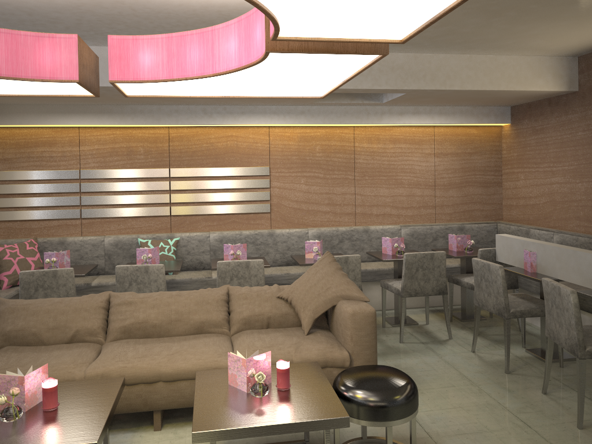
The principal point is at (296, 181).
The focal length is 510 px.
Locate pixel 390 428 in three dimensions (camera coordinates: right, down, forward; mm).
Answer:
(432, 1125, 2334)

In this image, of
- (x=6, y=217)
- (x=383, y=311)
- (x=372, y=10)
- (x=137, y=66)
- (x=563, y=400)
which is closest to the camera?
(x=372, y=10)

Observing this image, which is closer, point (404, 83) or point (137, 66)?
point (137, 66)

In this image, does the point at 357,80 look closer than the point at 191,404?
No

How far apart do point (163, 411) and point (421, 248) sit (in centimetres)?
353

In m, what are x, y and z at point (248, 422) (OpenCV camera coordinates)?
(-0.20, 1.00, 2.13)

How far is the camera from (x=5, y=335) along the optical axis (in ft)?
10.3

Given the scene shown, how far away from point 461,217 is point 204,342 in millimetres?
3825

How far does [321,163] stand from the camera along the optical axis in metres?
5.72

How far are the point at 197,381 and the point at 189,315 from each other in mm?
820

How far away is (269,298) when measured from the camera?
3.47 m

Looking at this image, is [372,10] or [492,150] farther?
[492,150]

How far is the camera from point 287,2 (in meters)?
1.37

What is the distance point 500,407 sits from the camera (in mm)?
3106

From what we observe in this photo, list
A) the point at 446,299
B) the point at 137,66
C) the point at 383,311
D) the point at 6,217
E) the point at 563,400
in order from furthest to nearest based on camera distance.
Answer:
the point at 6,217, the point at 383,311, the point at 446,299, the point at 563,400, the point at 137,66

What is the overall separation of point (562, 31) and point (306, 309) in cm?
286

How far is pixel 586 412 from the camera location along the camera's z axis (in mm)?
3027

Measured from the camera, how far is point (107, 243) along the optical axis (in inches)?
204

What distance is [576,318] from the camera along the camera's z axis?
2.87 metres

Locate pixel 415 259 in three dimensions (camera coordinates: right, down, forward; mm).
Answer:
(1013, 660, 4318)

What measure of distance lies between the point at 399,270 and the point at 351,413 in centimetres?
260

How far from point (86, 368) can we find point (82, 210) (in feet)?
9.00

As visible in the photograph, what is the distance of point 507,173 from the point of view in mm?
5983
